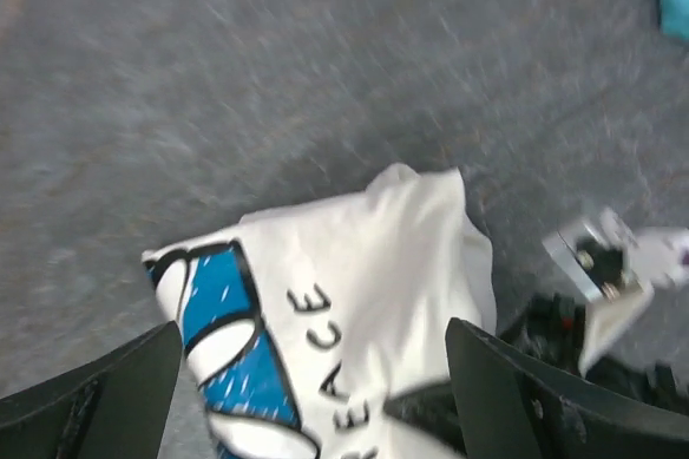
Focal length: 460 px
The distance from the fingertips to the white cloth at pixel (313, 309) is 6.3 inches.
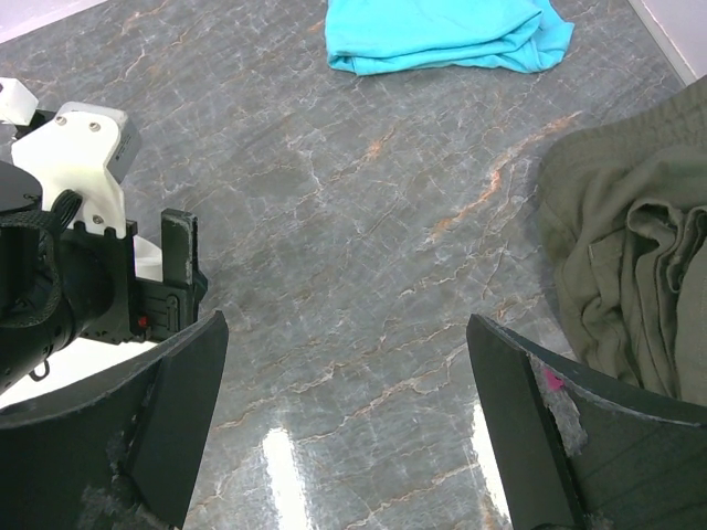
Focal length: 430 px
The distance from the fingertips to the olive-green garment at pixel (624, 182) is 9.5 inches.
